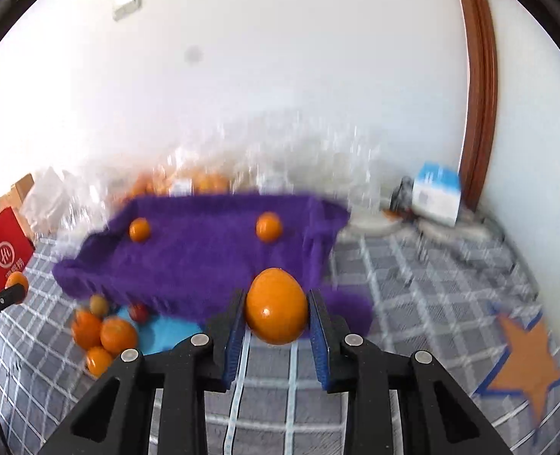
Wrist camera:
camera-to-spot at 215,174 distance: 43.3 centimeters
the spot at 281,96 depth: 41.5 centimeters
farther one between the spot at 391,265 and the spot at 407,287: the spot at 391,265
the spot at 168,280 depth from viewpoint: 25.0 centimeters
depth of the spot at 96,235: 27.9 centimeters
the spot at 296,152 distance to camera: 40.3 centimeters
